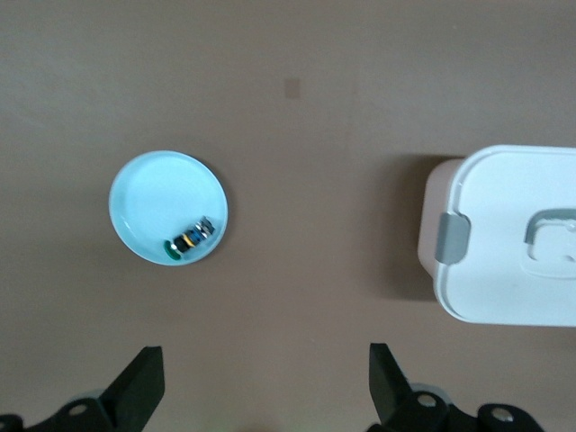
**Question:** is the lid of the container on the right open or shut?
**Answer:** it's shut

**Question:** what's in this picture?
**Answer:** a top-down view of a brownish surface with a small object on a round light blue dish, a lidded white container on the right, and two black gripper fingers at the bottom.

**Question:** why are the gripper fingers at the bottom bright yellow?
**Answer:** they aren't yellow, they're black.

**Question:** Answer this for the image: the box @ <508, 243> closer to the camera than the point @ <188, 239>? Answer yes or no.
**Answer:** Yes

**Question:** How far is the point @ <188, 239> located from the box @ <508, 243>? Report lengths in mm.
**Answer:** Around 460mm.

